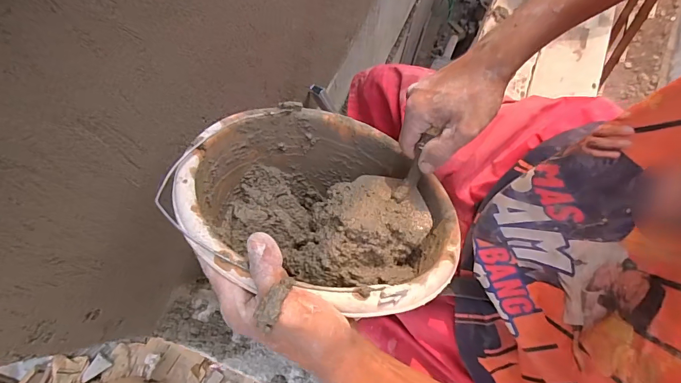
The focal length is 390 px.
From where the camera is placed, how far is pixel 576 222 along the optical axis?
0.932ft

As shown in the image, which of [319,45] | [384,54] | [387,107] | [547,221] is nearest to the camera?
[547,221]

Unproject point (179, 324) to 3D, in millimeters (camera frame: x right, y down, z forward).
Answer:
(-234, 193, 566)

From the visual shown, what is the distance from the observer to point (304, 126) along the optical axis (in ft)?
1.425

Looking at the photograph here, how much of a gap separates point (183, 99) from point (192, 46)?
0.180ft

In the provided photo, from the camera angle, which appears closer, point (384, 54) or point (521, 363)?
point (521, 363)

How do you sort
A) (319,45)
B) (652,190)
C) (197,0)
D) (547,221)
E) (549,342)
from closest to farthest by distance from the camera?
(652,190), (547,221), (549,342), (197,0), (319,45)

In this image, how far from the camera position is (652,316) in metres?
0.209

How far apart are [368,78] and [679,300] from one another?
1.785ft

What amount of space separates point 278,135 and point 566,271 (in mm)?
299

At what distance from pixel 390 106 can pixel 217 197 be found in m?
0.334

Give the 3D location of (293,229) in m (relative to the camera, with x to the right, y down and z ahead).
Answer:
(-0.053, 0.044, 0.447)

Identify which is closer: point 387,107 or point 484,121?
point 484,121

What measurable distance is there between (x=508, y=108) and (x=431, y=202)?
0.203 m

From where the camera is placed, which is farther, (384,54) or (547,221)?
(384,54)

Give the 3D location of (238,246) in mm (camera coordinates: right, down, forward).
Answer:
(-109, 59, 417)

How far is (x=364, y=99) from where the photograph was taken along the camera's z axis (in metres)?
0.655

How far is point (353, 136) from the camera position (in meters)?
0.447

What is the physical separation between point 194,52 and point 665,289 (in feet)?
1.377

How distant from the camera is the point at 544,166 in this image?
285 millimetres

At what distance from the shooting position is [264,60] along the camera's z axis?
557mm

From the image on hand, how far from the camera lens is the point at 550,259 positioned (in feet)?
1.038

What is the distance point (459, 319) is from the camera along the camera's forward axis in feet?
1.300
